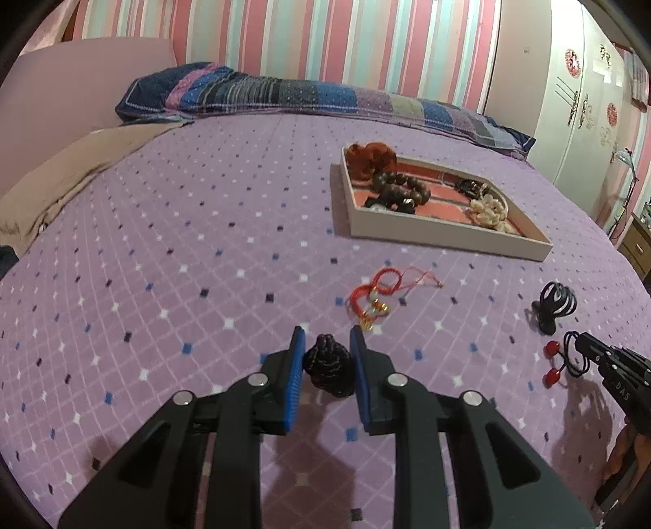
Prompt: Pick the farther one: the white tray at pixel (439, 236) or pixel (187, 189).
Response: pixel (187, 189)

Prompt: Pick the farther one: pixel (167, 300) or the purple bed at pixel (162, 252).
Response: the purple bed at pixel (162, 252)

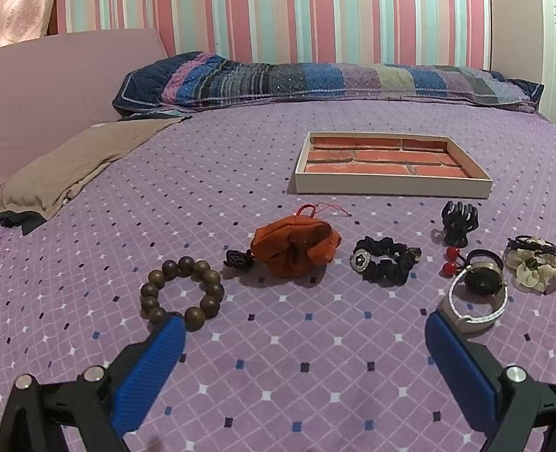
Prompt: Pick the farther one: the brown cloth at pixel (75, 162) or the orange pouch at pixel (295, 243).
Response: the brown cloth

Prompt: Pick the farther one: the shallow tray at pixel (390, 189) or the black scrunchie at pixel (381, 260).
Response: the shallow tray

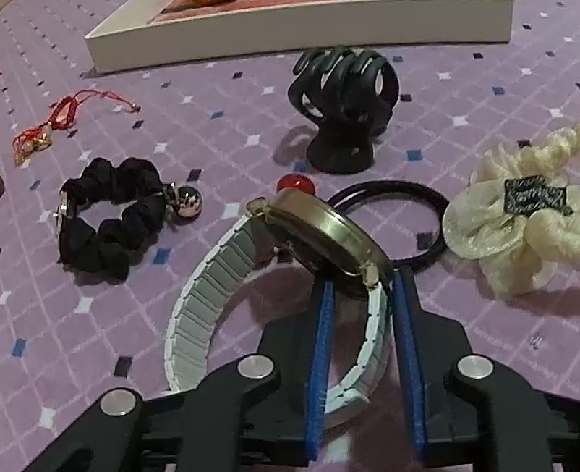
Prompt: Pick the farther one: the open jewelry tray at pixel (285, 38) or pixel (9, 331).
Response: the open jewelry tray at pixel (285, 38)

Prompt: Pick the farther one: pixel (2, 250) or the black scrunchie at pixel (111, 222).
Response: pixel (2, 250)

